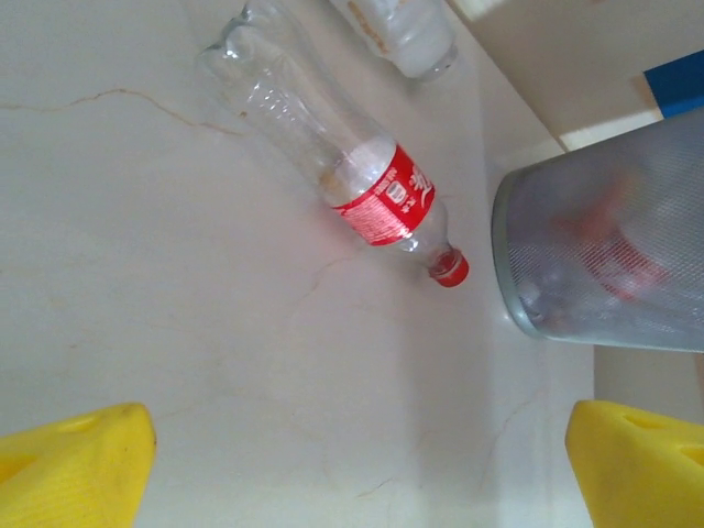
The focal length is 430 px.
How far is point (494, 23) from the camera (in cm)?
50.3
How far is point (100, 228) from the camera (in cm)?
20.6
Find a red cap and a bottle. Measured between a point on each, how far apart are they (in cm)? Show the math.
Red cap: at (451, 270), depth ≈ 34.1 cm
Bottle: at (267, 70), depth ≈ 22.5 cm
Offset in the image plane ≈ 16.2 cm
Depth offset = 34.1 − 22.5 = 11.6 cm
Total distance = √(offset in the image plane² + depth offset²) = √(16.2² + 11.6²) = 19.9 cm
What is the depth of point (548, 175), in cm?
46.4
